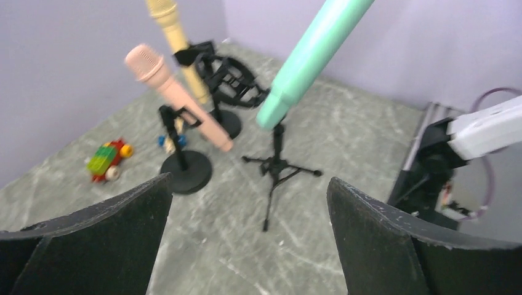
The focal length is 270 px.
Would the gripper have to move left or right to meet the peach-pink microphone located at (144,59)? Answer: left
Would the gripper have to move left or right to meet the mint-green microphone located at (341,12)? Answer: right
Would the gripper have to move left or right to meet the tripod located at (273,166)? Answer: right
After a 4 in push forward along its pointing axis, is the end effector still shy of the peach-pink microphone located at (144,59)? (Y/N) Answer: Y
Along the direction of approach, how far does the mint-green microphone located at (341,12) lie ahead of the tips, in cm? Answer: about 13.5 cm
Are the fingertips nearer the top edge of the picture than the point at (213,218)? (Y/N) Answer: Y
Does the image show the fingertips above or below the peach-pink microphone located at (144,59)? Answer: below
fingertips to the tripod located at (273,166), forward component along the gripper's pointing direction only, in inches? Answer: about 8.2 in
